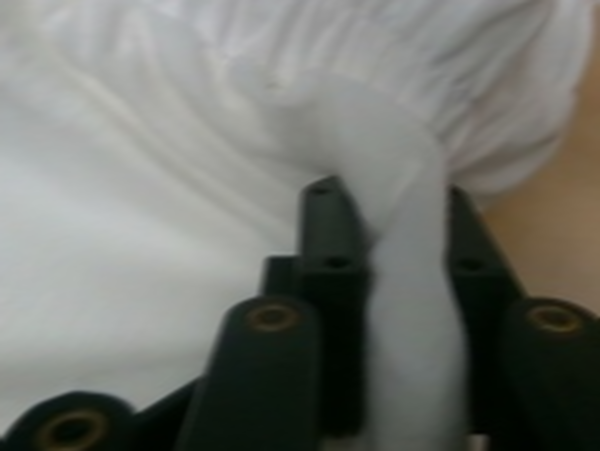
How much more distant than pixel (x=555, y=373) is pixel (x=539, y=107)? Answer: With pixel (x=555, y=373) set to zero depth, pixel (x=539, y=107) sits at 51 mm.
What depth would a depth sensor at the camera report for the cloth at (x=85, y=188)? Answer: The camera is separated from the cloth at (x=85, y=188) by 124 mm.
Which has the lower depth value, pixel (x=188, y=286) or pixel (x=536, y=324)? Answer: Of pixel (x=188, y=286) and pixel (x=536, y=324), the lower depth value goes to pixel (x=536, y=324).
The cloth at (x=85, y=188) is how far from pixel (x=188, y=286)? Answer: From pixel (x=188, y=286) to the cloth at (x=85, y=188) it is 32 mm.
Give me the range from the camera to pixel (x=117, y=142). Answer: Seen from the camera, pixel (x=117, y=142) lies at a depth of 126 mm.
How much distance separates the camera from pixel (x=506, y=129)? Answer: Seen from the camera, pixel (x=506, y=129) lies at a depth of 108 mm.
